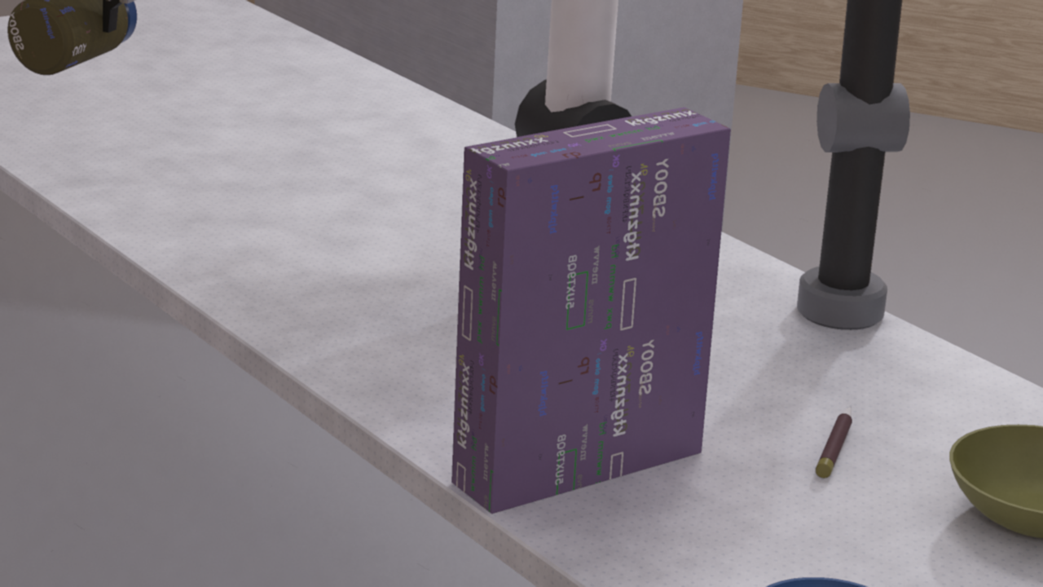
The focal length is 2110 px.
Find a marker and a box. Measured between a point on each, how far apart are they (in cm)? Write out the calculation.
Marker: pixel (834, 444), depth ≈ 175.1 cm
Box: pixel (585, 303), depth ≈ 161.9 cm
Gap in the image plane ≈ 24.2 cm
Depth gap = 175.1 − 161.9 = 13.2 cm
Total distance = √(gap in the image plane² + depth gap²) = √(24.2² + 13.2²) = 27.6 cm
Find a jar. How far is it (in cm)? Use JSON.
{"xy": [64, 33], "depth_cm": 162.7}
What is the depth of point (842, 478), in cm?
172.4
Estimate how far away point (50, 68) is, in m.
1.642
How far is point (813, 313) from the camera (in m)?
2.002
